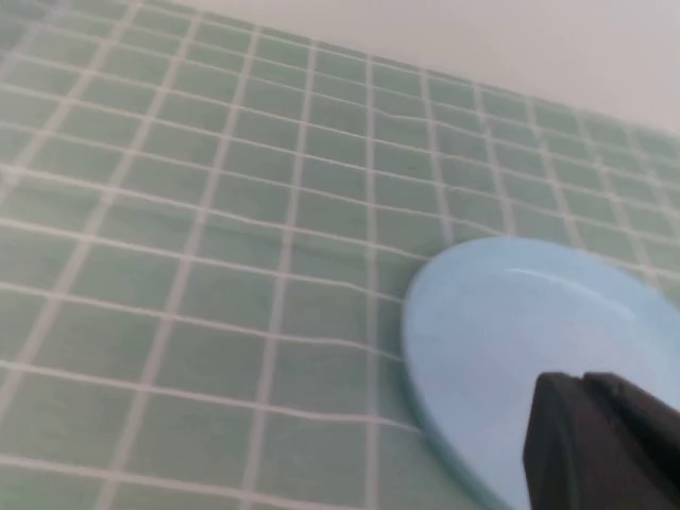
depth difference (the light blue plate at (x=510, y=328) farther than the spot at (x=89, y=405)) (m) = 0.097
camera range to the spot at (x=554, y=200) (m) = 0.462
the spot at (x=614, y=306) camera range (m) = 0.384
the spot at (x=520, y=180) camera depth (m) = 0.471
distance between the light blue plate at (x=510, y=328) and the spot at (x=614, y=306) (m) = 0.083
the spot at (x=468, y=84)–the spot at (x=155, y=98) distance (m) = 0.278
